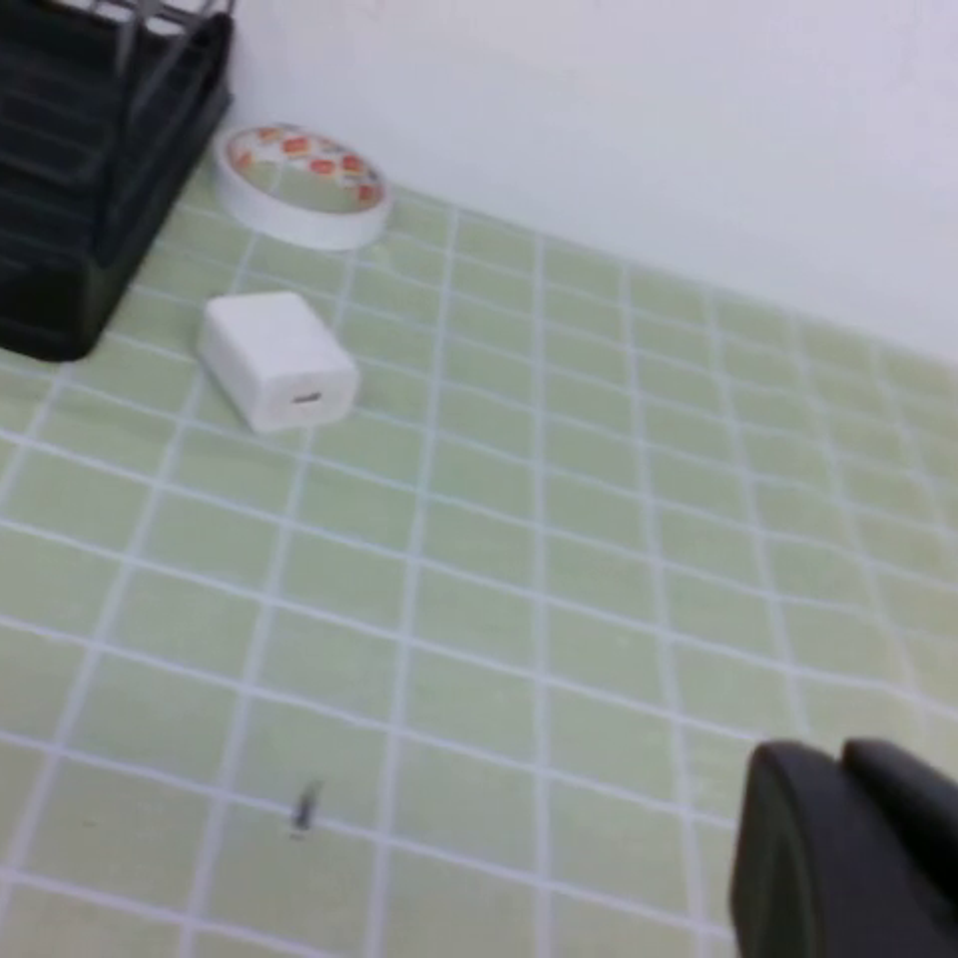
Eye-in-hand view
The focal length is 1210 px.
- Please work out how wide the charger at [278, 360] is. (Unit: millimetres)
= 52
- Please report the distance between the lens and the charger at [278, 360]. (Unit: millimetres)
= 483
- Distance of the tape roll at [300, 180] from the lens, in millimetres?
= 661
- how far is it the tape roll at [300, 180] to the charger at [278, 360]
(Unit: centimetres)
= 21.4
